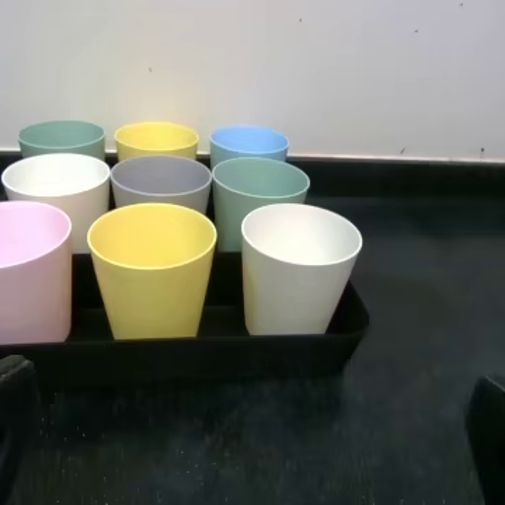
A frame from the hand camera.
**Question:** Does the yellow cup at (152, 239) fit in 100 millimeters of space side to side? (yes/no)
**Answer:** yes

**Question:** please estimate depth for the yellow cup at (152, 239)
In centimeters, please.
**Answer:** Maybe 30.0 centimeters.

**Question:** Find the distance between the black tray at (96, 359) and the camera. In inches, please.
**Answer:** The black tray at (96, 359) sits about 10.4 inches away.

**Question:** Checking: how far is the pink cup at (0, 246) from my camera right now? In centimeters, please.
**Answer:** The pink cup at (0, 246) sits about 28.9 centimeters away.

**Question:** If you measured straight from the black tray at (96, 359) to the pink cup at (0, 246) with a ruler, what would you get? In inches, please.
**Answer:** roughly 3.9 inches

